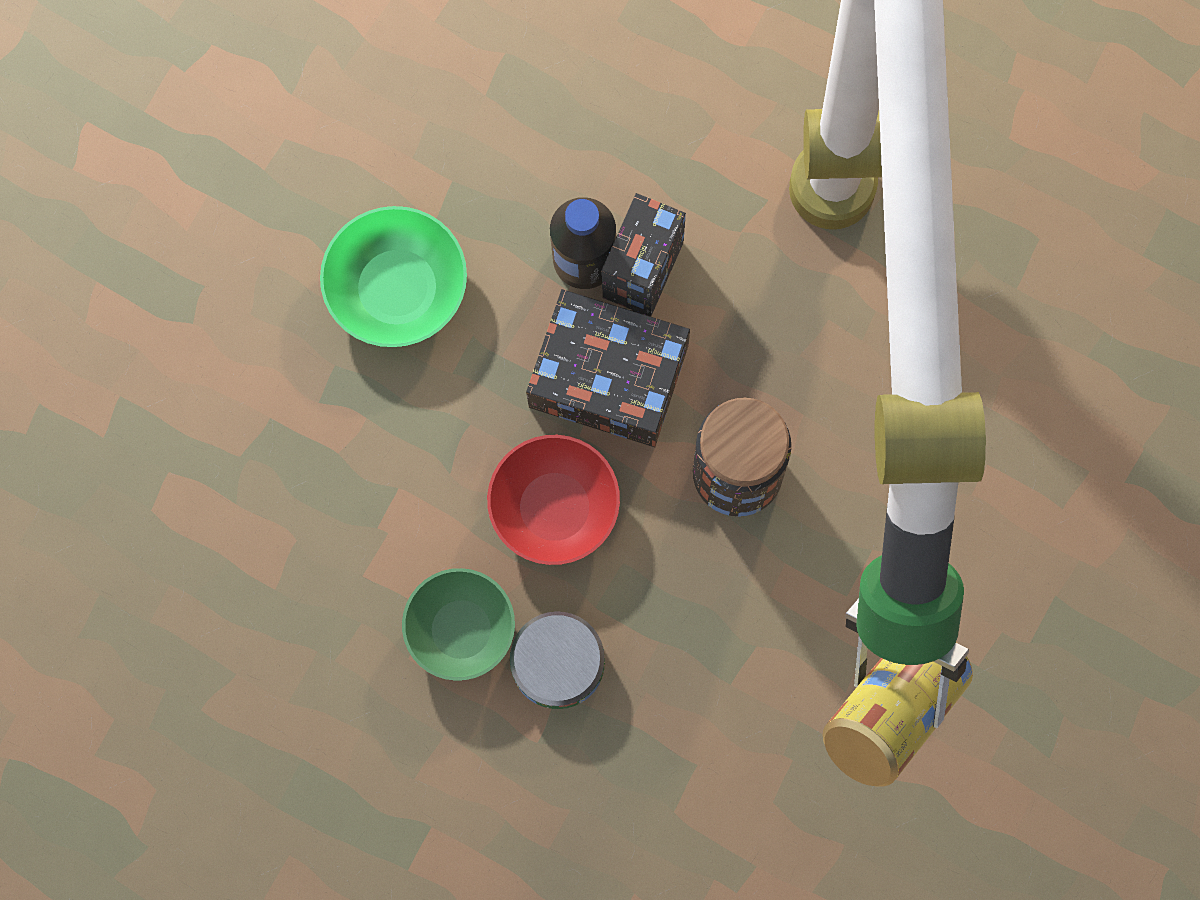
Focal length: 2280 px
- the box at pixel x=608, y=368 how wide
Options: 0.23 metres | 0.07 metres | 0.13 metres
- 0.13 metres
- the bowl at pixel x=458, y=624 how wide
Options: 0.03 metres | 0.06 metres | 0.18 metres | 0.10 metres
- 0.10 metres
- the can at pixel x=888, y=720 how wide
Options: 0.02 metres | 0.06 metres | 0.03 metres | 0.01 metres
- 0.06 metres
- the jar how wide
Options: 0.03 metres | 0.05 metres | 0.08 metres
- 0.08 metres
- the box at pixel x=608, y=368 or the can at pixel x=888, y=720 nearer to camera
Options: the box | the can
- the can
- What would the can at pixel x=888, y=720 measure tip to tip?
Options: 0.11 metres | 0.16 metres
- 0.11 metres
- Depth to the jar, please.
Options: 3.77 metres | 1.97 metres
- 1.97 metres
